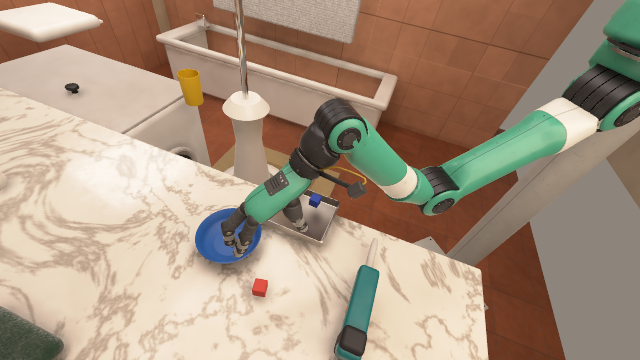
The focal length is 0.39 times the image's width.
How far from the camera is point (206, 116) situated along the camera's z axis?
2.680 meters

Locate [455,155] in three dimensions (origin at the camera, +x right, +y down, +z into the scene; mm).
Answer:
(1429, -258, 2784)

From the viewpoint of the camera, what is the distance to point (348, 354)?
553mm

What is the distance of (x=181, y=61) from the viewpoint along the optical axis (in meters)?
2.685

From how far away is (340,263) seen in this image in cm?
78.8

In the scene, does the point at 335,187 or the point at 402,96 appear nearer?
the point at 335,187

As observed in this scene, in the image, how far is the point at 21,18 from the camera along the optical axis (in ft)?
5.363

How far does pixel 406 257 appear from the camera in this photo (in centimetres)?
83.1

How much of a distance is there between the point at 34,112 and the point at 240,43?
0.878m

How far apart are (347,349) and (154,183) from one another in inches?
31.13

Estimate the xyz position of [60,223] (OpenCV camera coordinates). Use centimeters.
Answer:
(-74.5, 12.5, 75.8)

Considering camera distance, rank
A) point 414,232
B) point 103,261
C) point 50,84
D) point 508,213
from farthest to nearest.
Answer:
point 414,232
point 50,84
point 508,213
point 103,261

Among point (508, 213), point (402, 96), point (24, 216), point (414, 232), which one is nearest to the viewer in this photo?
point (24, 216)

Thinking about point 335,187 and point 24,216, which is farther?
point 335,187

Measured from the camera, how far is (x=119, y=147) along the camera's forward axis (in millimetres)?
994

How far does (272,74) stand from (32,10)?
5.276 feet

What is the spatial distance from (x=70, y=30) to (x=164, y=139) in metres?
1.185

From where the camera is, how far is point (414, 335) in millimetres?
677

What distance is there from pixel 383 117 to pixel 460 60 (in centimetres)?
90.8

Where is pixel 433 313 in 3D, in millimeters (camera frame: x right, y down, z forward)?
(310, 365, 722)

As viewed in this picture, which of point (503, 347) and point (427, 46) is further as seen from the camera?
point (427, 46)

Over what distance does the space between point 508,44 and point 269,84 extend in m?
2.082

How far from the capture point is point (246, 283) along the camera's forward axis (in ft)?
2.334
